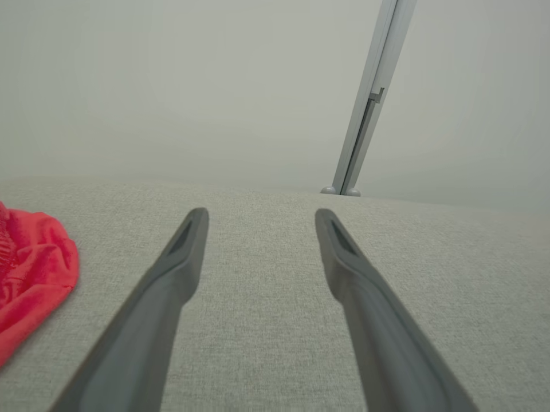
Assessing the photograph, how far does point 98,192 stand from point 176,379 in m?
0.29

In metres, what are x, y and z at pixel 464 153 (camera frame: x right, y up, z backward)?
(0.495, 0.139, -0.726)

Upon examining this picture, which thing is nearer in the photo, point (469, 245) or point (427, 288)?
point (427, 288)

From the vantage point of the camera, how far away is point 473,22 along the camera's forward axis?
22.40 inches

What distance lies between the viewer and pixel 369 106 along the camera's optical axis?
2.198ft

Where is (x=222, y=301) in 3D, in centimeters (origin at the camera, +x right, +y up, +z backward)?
(-4.3, -7.8, -23.0)

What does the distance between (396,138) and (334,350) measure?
62.1 centimetres

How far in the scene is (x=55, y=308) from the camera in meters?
0.21

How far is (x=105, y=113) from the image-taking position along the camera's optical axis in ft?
2.06

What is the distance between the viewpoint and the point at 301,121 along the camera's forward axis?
0.66m

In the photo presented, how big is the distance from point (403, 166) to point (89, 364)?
794mm

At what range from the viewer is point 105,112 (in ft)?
2.05

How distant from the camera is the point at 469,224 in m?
0.42

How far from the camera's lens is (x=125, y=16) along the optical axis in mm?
533

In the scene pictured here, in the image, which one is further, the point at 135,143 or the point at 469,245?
the point at 135,143

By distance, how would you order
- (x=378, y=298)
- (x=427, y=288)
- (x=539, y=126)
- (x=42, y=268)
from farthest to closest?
1. (x=539, y=126)
2. (x=427, y=288)
3. (x=42, y=268)
4. (x=378, y=298)

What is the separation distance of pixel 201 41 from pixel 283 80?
188mm

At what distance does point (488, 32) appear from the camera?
58.0 cm

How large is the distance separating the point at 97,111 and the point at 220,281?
0.59 meters

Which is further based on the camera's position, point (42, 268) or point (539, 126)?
point (539, 126)

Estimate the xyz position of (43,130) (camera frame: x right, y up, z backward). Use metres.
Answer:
(-0.552, 0.181, -0.637)

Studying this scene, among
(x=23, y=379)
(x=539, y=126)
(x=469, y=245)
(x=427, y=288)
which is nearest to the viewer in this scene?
(x=23, y=379)

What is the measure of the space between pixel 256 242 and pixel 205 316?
0.10 metres
